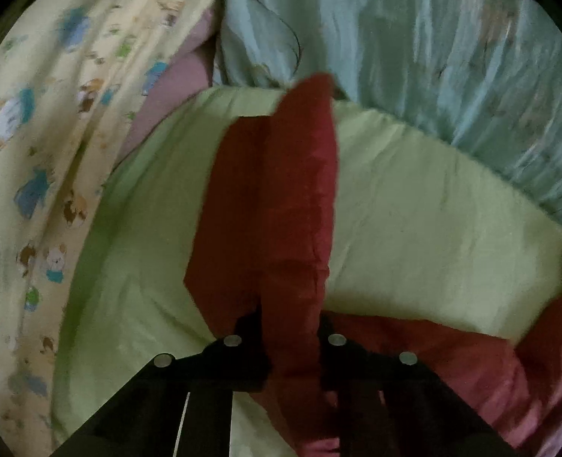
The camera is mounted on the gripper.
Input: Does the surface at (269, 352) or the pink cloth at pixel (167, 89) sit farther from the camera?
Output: Probably the pink cloth at pixel (167, 89).
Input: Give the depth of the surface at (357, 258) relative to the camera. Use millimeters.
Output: It's roughly 150 mm from the lens.
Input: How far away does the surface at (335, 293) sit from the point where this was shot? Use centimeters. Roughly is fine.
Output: Roughly 14 cm from the viewpoint.
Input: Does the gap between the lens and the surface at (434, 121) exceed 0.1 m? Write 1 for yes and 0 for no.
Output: 1
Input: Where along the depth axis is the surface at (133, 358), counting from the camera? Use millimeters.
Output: Looks like 161 mm.
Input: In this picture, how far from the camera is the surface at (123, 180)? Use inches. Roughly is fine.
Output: Somewhere near 9 in.
